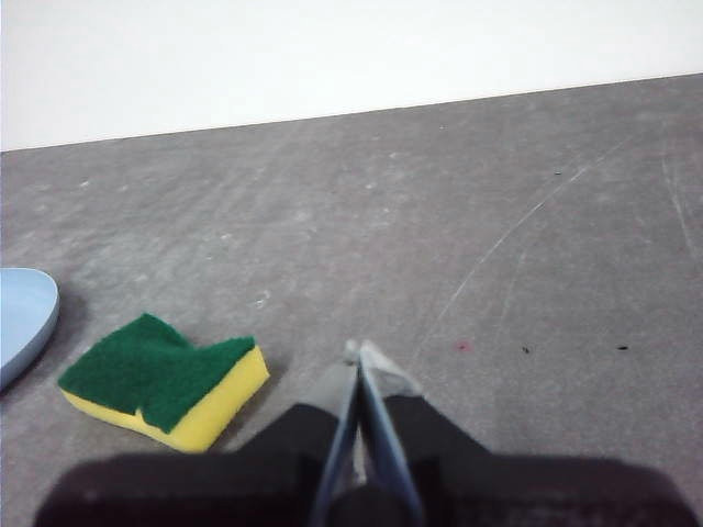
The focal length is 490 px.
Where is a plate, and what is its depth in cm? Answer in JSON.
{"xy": [24, 317], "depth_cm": 40.4}
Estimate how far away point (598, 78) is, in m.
0.70
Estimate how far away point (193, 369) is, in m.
0.28
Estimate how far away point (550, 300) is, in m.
0.33
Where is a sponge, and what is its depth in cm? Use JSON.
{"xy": [164, 379], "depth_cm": 27.6}
